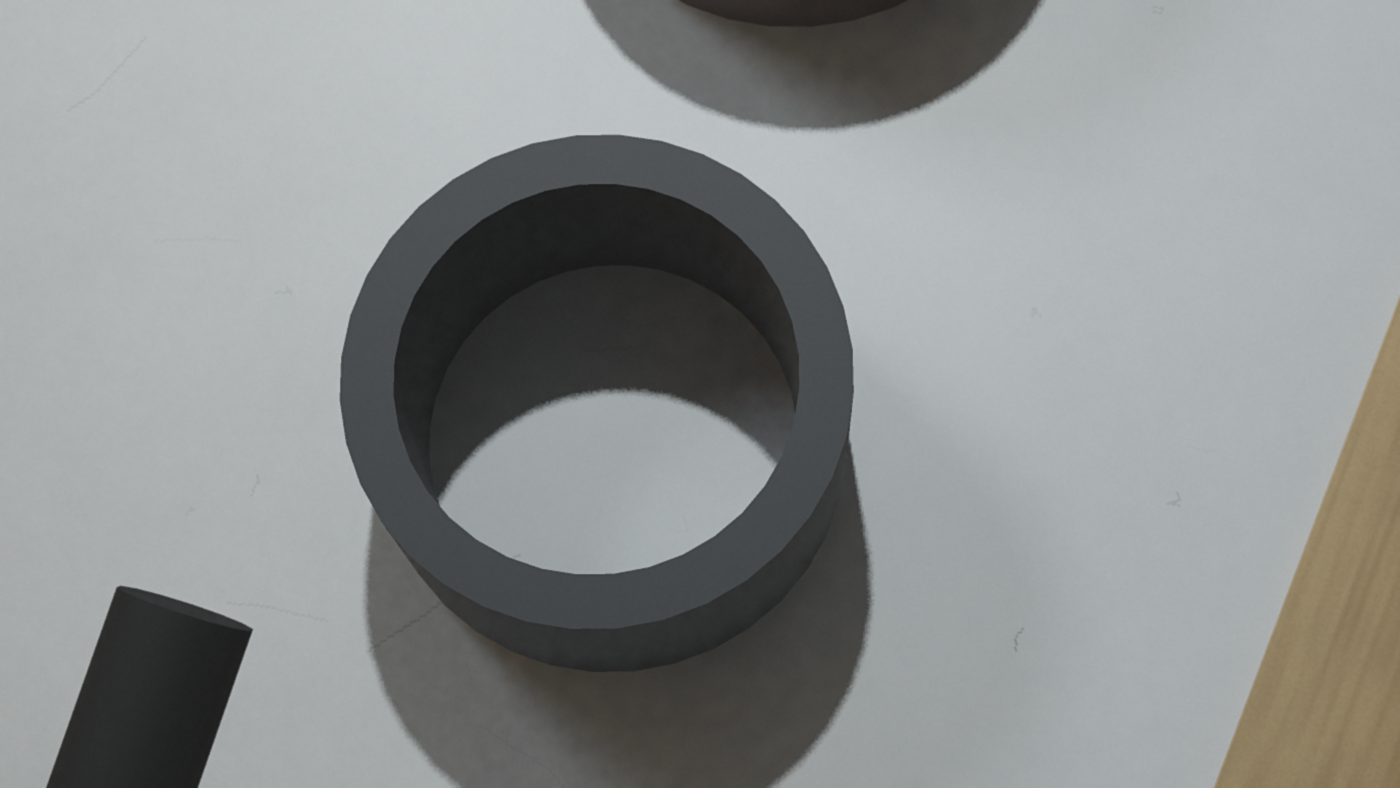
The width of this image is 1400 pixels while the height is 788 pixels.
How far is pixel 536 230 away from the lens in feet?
1.571

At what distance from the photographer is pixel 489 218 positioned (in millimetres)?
462

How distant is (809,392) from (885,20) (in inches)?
4.31

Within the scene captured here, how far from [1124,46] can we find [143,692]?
26.2cm

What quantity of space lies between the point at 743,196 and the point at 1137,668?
0.404ft

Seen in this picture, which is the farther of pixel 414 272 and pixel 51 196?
pixel 51 196

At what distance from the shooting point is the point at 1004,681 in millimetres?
481

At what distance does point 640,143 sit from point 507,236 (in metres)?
0.034

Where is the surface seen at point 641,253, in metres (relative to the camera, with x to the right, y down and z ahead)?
(-0.012, -0.029, 0.498)

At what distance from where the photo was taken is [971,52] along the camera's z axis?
0.518 meters

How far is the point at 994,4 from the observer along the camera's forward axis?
521 millimetres

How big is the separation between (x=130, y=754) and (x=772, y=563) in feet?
0.431

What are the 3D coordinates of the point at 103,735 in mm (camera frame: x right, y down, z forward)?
(-89, 51, 361)

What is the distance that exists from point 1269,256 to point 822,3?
107 mm

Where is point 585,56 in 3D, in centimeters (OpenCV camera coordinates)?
(-2.5, -7.3, 52.1)

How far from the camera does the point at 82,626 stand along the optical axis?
49.0 cm

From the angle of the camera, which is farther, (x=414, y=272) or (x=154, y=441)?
(x=154, y=441)

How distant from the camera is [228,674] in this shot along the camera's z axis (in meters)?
0.369

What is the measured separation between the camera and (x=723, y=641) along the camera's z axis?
48.3 centimetres

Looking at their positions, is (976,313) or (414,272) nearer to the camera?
(414,272)

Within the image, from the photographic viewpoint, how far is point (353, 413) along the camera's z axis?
1.477ft
